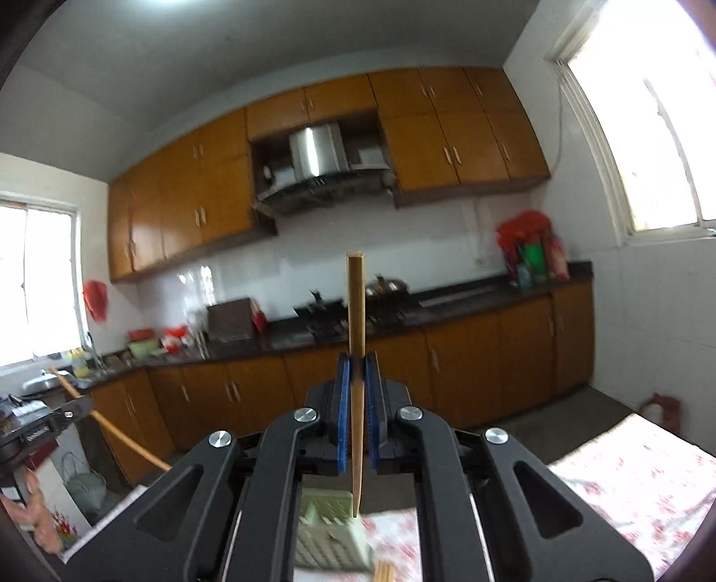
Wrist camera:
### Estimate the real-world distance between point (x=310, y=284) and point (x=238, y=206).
75 cm

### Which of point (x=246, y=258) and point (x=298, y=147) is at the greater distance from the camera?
Point (x=246, y=258)

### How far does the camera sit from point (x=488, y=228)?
186 cm

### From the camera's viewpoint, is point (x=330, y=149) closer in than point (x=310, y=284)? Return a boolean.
True

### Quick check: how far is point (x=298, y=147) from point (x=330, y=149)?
22 cm

